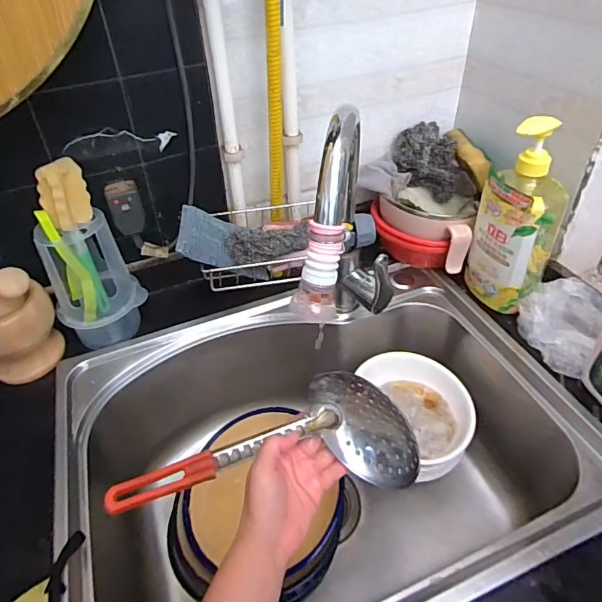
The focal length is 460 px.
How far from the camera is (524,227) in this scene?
57.7cm

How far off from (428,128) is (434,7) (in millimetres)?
168

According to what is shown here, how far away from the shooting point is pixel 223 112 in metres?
0.577

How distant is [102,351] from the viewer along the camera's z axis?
2.153ft

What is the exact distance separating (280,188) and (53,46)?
1.061ft

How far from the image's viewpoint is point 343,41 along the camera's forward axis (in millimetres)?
606

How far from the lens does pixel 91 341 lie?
2.149 ft

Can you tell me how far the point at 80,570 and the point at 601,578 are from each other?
1.534 ft

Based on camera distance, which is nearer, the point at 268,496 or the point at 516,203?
the point at 268,496

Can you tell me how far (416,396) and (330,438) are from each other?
248 mm

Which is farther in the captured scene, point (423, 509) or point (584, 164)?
point (423, 509)

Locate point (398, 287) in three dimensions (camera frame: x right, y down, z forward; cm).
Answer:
(14.8, -2.5, 72.9)

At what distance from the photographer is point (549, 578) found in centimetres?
45.5

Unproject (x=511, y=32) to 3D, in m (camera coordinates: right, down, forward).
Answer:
(0.288, -0.371, 0.612)

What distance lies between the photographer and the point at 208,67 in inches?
21.74

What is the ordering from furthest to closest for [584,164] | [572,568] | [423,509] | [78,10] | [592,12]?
[423,509] → [584,164] → [592,12] → [572,568] → [78,10]

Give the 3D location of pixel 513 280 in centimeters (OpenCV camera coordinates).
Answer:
(28.1, -3.2, 63.5)

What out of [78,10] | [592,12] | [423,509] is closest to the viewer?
[78,10]

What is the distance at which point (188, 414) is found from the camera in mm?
698

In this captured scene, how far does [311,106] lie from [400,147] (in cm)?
16.9

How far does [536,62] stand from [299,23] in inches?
12.41

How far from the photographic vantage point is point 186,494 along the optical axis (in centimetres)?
57.9

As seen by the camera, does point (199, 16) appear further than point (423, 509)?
No
